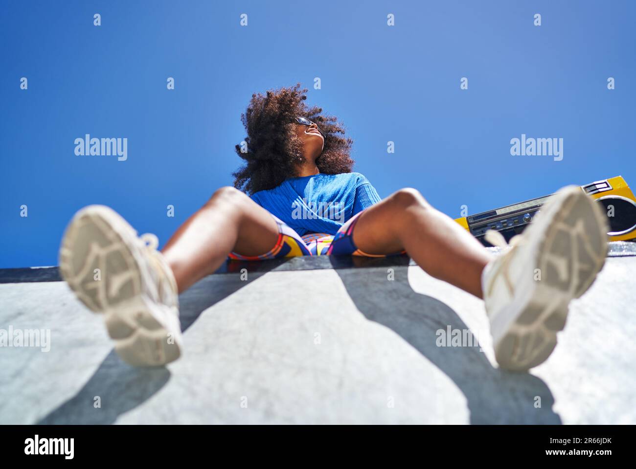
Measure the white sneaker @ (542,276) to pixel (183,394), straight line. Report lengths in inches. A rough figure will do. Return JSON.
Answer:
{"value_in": 21}
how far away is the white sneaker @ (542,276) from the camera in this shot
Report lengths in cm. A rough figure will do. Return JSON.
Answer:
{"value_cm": 61}
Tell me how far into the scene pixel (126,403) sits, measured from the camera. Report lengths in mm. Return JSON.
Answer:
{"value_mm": 655}
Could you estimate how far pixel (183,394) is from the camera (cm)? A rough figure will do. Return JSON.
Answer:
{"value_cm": 67}
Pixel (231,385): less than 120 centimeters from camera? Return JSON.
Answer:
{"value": true}
